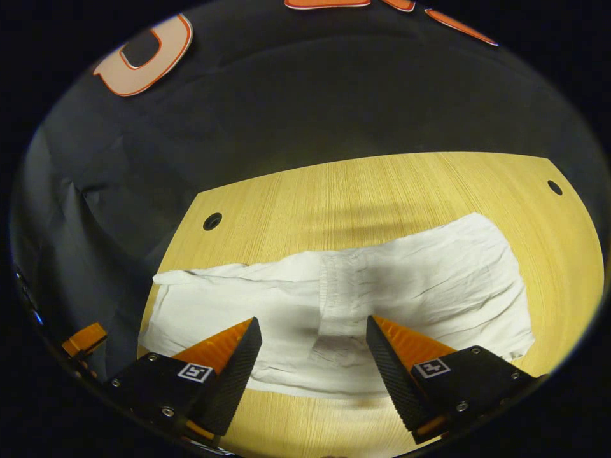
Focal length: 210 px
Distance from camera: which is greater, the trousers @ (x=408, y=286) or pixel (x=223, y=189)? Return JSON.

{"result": "pixel (x=223, y=189)"}

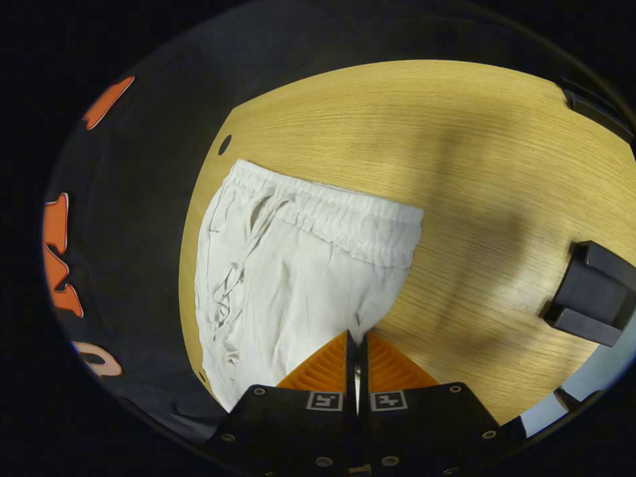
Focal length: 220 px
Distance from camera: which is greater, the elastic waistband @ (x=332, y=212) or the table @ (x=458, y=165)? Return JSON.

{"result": "elastic waistband"}

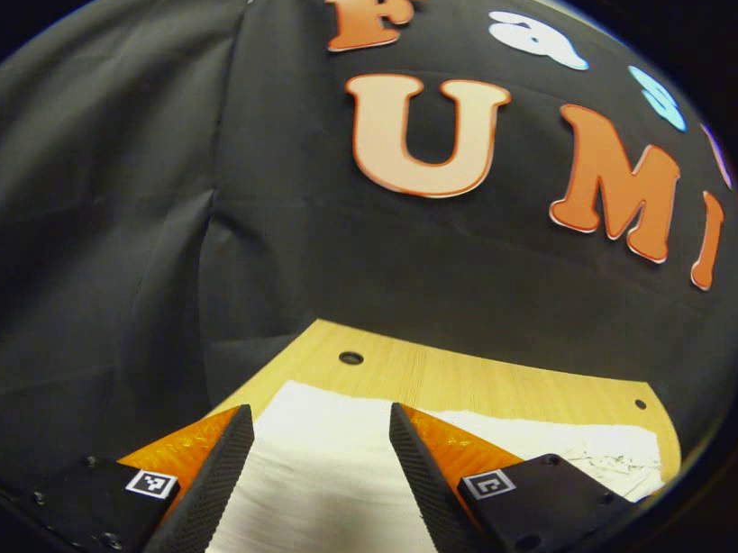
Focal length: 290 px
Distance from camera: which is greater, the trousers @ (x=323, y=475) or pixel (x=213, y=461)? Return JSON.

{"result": "trousers @ (x=323, y=475)"}

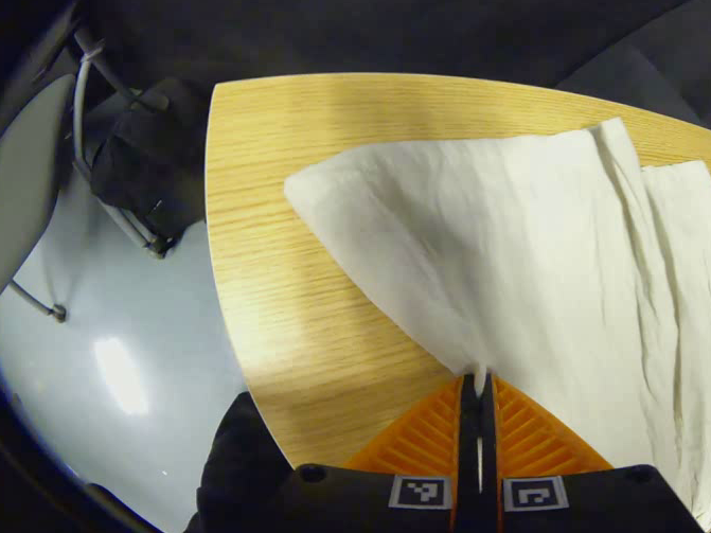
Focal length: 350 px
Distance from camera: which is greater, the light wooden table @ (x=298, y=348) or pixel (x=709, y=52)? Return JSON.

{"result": "pixel (x=709, y=52)"}

